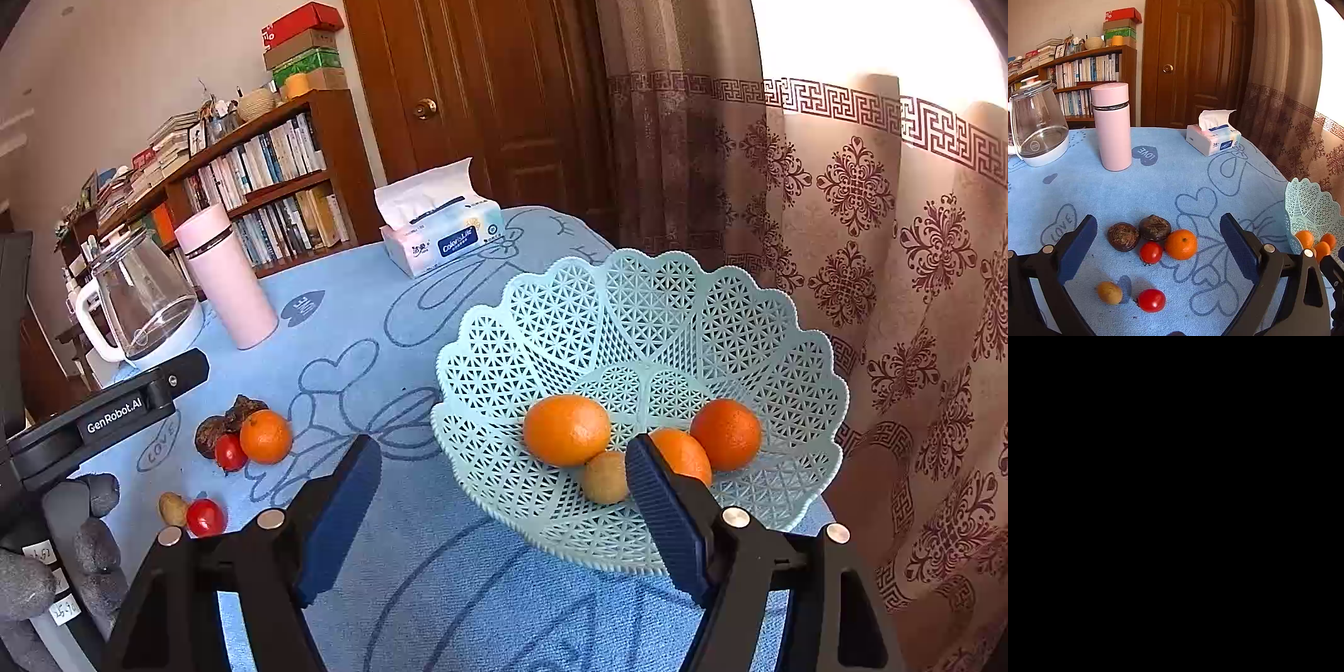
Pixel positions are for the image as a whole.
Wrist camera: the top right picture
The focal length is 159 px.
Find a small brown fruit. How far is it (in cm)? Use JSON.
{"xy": [1109, 293], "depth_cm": 11.9}
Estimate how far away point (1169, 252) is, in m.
0.165
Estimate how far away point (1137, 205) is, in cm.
24.2
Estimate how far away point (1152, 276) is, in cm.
15.7
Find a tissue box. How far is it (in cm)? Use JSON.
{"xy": [1213, 137], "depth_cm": 34.3}
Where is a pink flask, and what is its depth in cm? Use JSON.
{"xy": [1112, 126], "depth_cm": 25.2}
